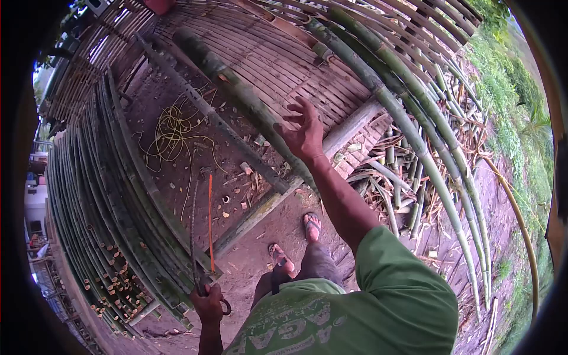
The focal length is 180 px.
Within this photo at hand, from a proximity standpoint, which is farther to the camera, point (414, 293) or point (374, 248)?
point (374, 248)

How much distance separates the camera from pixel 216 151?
1280mm

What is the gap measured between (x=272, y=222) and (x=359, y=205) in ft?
3.28

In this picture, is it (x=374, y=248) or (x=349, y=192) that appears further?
(x=349, y=192)

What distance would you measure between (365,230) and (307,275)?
1.194 feet

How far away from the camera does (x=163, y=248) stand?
2.109ft

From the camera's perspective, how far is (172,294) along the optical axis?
555 mm

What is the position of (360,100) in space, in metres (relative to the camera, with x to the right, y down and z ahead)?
(0.287, -0.314, 0.653)

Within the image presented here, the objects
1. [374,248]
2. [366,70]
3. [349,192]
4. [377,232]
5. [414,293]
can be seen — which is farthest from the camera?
[366,70]

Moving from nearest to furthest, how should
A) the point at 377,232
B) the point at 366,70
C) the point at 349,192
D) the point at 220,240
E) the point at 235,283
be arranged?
the point at 377,232, the point at 349,192, the point at 366,70, the point at 220,240, the point at 235,283

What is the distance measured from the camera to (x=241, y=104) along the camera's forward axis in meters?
0.45

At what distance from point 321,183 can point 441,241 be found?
1658 mm

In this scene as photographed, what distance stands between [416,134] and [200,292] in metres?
0.82

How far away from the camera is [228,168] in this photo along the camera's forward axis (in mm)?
1274

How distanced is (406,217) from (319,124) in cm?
124.4

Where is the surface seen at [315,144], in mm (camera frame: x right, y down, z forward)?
(53, -68, 368)

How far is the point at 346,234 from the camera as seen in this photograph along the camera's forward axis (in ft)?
1.12

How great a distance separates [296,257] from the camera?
1237mm

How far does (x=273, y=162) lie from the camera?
1.25 meters

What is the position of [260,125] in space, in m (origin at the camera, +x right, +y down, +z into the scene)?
(-0.078, -0.141, 0.473)

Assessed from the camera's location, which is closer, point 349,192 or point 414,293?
point 414,293

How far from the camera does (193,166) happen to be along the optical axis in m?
1.28

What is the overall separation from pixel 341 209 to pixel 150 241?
863 mm
